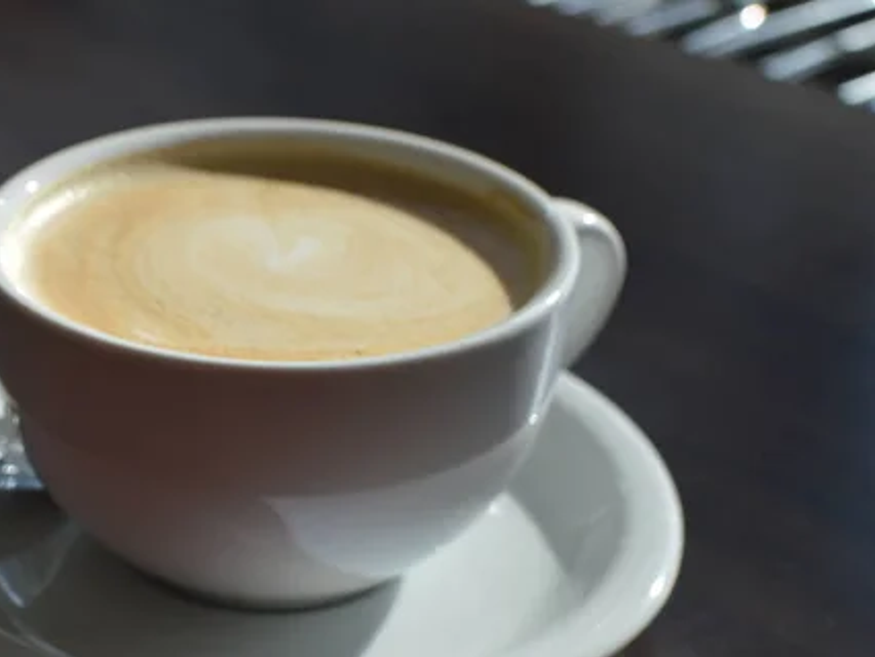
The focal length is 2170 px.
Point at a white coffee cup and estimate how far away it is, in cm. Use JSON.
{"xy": [290, 428], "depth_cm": 36.3}
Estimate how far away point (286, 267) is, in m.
0.42
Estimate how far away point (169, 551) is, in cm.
38.9
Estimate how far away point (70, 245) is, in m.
0.42
